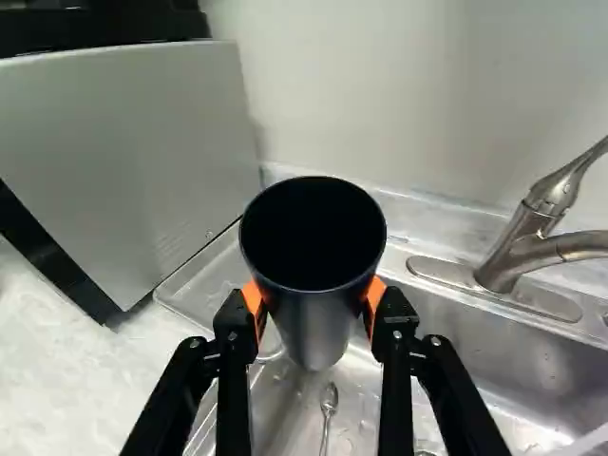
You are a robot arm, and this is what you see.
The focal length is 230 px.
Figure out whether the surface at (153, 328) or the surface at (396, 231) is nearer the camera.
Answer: the surface at (153, 328)
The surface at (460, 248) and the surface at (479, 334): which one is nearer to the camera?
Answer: the surface at (479, 334)
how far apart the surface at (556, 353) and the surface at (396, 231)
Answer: 12.4 inches
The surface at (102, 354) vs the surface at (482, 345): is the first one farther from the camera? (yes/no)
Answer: no
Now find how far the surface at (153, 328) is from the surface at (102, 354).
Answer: 2.6 inches
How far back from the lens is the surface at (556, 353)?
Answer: 13.4 inches
